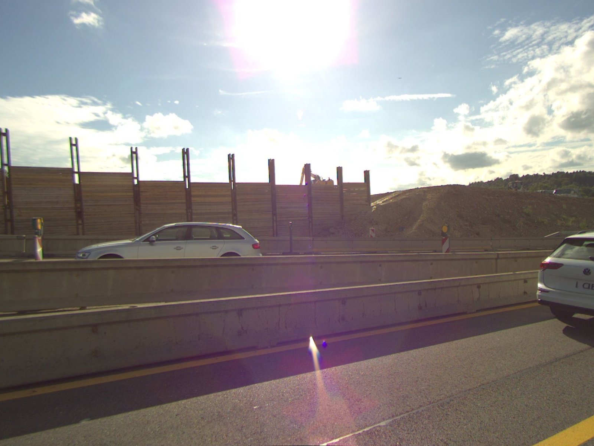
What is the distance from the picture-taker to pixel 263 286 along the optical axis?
7.29 meters

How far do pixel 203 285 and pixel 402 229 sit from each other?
20.4 metres

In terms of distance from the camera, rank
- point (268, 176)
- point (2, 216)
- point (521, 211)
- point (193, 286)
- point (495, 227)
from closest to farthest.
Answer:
point (193, 286) < point (2, 216) < point (268, 176) < point (495, 227) < point (521, 211)

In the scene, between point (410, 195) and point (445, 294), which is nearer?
point (445, 294)

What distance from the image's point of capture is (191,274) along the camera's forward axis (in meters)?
6.88

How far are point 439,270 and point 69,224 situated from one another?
20222mm

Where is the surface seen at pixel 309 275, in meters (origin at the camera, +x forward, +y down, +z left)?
(7.77, 1.08, -0.28)

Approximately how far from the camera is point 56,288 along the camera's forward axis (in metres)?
6.13

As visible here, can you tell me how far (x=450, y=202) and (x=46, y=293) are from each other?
101ft

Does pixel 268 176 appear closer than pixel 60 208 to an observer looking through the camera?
No

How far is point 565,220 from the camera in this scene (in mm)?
35428

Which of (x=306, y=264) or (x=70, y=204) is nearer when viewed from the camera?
(x=306, y=264)

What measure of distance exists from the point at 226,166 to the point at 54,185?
9974 mm

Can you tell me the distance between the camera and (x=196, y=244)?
9.41 m

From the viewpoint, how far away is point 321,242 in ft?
60.7

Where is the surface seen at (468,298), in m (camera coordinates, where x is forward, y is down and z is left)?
(6.41, 1.29, -3.06)

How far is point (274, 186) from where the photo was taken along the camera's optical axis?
89.7 feet

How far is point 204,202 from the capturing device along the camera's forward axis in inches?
971

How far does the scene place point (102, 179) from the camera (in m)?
21.8

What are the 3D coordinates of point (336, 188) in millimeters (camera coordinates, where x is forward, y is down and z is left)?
(30218, -2707, -3247)

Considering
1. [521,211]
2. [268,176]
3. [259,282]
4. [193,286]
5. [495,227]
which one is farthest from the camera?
[521,211]

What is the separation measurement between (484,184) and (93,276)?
1603 inches

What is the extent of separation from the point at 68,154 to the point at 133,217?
4689mm
